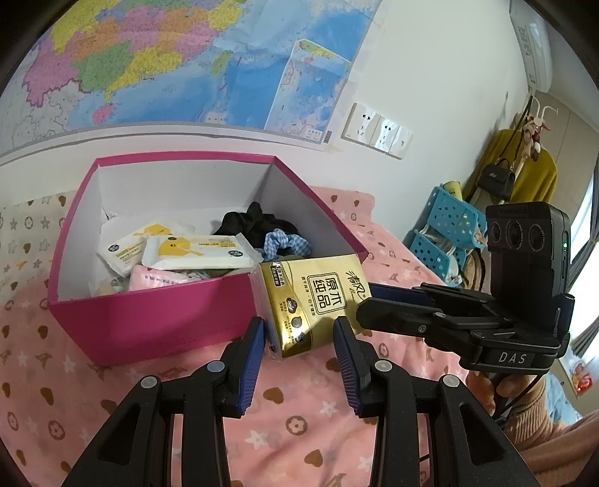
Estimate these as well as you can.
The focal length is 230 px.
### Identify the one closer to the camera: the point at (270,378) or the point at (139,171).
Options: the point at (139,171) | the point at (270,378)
the point at (270,378)

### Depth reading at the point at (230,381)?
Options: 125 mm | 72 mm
72 mm

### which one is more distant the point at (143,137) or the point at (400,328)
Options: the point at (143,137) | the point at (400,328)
the point at (143,137)

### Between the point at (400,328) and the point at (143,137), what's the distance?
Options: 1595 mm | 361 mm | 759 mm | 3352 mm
361 mm

